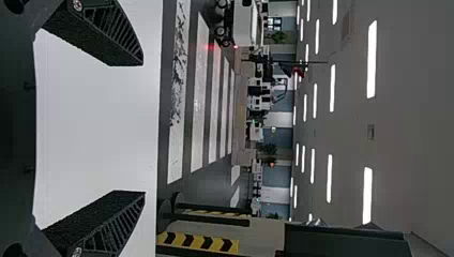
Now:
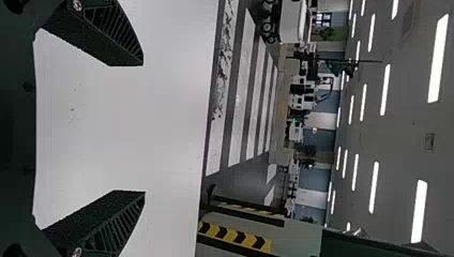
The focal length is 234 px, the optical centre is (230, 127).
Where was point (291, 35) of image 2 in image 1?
[245, 39]
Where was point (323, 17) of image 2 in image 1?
[274, 22]
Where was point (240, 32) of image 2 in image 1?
[194, 36]
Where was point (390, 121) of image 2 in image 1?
[338, 117]
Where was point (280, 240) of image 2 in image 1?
[246, 240]
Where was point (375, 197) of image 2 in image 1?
[331, 187]
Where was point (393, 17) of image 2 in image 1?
[334, 22]
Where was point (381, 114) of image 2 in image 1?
[331, 110]
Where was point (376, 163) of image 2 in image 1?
[330, 156]
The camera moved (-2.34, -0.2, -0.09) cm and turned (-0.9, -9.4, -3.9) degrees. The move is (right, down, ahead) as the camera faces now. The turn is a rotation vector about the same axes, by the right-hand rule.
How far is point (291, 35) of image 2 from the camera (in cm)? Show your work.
In image 1: (245, 39)
Lens distortion: small
Without the rotation = (245, 39) rotated by (0.9, 9.4, 3.9) degrees = (291, 35)
Parallax in x = 291 - 291 = 0 px, too small to triangulate
Depth by eye ≈ 412.6 cm
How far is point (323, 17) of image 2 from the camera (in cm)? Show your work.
In image 1: (274, 22)
Lens distortion: small
Without the rotation = (274, 22) rotated by (0.9, 9.4, 3.9) degrees = (324, 17)
Parallax in x = 324 - 323 = 1 px, too small to triangulate
Depth by eye ≈ 1270.3 cm
